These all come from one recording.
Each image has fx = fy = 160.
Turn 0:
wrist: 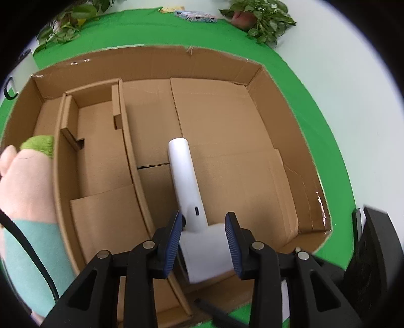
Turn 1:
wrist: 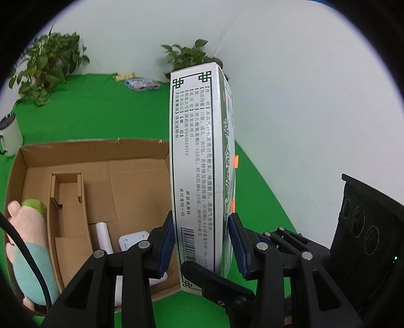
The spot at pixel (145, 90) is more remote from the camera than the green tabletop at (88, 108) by two hundred seventy-five millimetres.
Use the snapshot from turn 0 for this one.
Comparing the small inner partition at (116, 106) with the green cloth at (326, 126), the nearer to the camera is the small inner partition.
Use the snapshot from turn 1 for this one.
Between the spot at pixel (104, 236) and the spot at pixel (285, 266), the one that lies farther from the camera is the spot at pixel (104, 236).
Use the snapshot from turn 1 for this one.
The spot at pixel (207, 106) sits ninety-three millimetres from the camera.
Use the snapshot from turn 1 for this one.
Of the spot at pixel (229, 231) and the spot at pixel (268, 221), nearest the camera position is the spot at pixel (229, 231).
